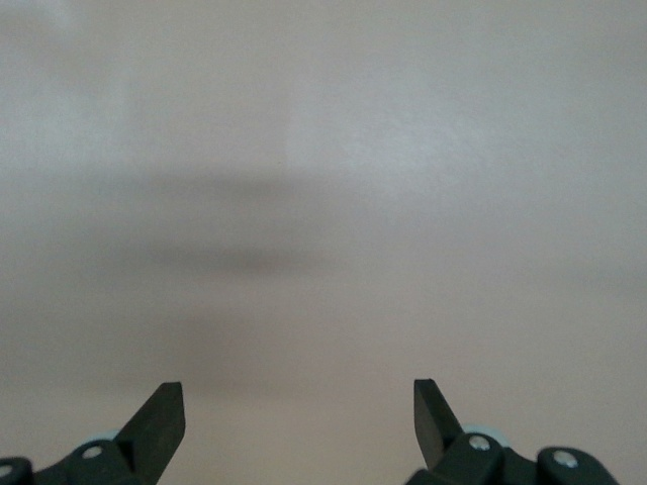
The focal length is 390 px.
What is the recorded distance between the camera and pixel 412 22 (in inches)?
18.34

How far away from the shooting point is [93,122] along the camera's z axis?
1.640 feet

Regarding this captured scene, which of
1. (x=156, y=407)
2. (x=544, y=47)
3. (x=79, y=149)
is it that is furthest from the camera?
(x=79, y=149)

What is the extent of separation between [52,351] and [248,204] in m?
0.367

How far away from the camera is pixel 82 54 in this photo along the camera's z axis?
483 millimetres

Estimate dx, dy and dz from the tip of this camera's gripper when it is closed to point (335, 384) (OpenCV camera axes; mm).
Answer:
(24, 144, 403)

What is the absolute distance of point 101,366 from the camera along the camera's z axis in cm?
56.9

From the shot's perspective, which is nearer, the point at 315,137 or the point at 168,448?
the point at 168,448

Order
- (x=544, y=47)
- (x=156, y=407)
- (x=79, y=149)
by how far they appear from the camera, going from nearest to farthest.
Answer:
(x=156, y=407) → (x=544, y=47) → (x=79, y=149)

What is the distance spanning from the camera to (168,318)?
1.812 feet

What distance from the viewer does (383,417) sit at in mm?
575

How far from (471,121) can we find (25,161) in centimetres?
58.2

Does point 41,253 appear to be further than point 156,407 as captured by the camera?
Yes

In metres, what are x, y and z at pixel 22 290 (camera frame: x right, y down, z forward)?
(-0.430, 0.066, 0.549)

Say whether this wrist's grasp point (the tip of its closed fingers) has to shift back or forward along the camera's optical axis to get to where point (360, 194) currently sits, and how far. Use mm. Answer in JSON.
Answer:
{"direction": "forward", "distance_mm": 346}

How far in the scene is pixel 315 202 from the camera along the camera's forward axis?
0.514 m

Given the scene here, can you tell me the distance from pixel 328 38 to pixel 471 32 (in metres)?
0.173

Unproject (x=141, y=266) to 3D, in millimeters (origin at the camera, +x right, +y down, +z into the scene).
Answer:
(-255, 31, 538)

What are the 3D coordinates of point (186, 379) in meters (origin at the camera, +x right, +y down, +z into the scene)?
(-0.204, 0.198, 0.569)

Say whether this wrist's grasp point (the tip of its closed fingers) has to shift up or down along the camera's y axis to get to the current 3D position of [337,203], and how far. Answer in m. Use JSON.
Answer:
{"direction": "up", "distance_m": 0.113}

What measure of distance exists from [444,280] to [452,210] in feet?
0.312

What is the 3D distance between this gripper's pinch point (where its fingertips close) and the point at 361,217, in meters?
0.369

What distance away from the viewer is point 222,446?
1.940 feet

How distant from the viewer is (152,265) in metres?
0.538

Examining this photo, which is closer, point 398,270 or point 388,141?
point 388,141

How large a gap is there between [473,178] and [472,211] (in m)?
0.043

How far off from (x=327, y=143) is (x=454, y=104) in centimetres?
16.5
